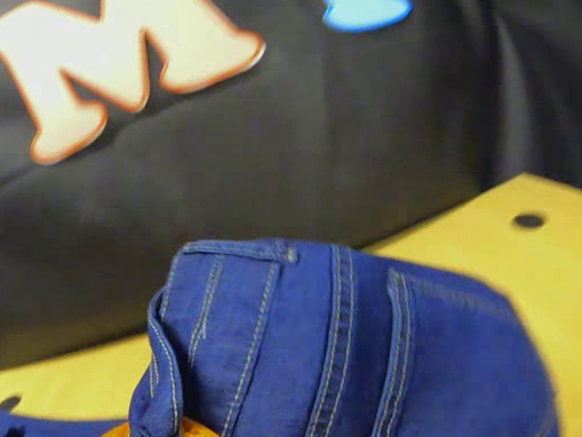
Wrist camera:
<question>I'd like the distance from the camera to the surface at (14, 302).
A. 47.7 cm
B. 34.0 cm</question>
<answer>A. 47.7 cm</answer>
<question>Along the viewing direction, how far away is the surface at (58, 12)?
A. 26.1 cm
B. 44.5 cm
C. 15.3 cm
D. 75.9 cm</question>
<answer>B. 44.5 cm</answer>
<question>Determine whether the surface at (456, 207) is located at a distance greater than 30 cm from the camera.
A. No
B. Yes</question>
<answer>B. Yes</answer>
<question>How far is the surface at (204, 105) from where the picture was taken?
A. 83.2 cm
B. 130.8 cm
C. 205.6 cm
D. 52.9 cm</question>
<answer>D. 52.9 cm</answer>
